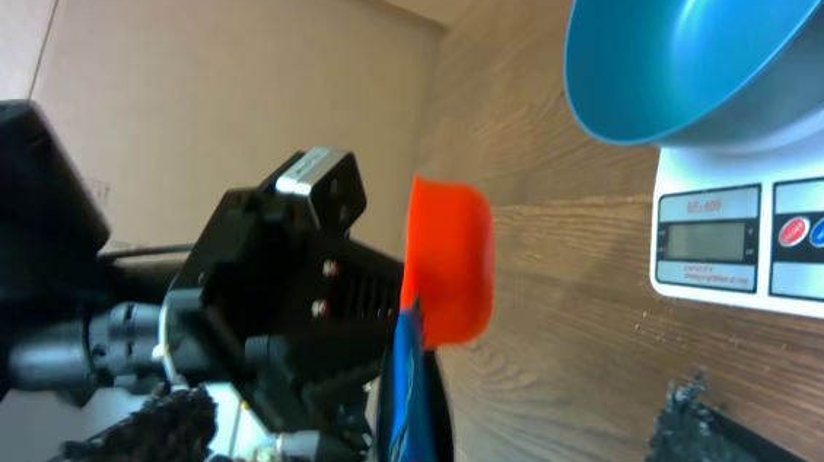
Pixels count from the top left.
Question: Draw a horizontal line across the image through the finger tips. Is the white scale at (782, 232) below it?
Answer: No.

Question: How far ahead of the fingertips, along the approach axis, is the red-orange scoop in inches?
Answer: 2.4 inches.

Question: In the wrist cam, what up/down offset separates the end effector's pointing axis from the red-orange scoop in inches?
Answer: 0.4 inches up.

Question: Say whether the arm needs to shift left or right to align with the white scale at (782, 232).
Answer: Right.

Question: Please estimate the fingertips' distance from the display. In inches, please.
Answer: 9.2 inches.

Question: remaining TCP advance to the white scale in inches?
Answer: 5.4 inches.

